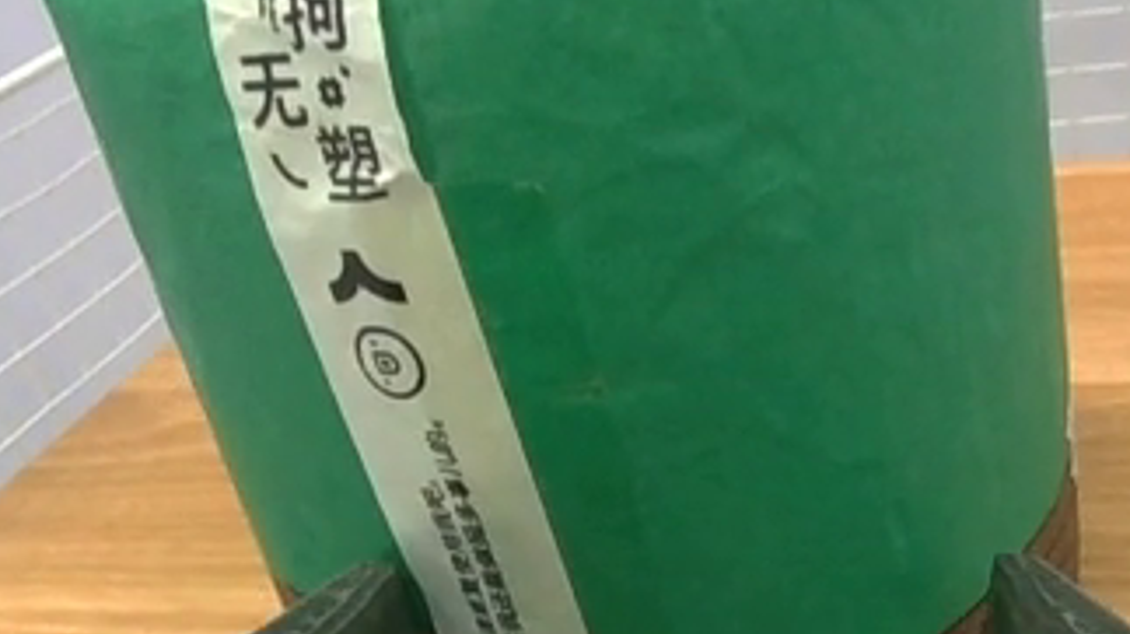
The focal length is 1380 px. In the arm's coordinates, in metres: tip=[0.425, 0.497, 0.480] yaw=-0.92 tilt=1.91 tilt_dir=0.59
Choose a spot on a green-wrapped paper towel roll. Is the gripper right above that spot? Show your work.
Green-wrapped paper towel roll: pixel (641, 159)
Where the gripper would land: (695, 595)
Offset right in the picture ≈ 0.008 m (measured parallel to the ground, though from here the point appears left of the landing spot)
Offset up in the picture ≈ -0.011 m (measured parallel to the ground, though from here the point appears above the landing spot)
Picture right, in the arm's axes = (cos(yaw), sin(yaw)) = (cos(-0.92), sin(-0.92)) = (0.606, -0.796)
Picture up, in the arm's axes = (-sin(yaw), cos(yaw)) = (0.796, 0.606)
Move = offset right × picture right + offset up × picture up = 0.008 × (0.606, -0.796) + (-0.011) × (0.796, 0.606) = (-0.004, -0.013) m
Goal = tip + move = (0.425, 0.497) + (-0.004, -0.013) = (0.421, 0.484) m
Length of the move = √((-0.004)² + (-0.013)²) = 0.014 m
Lined up (within 0.02 m)? 0.014 < 0.02, so yes
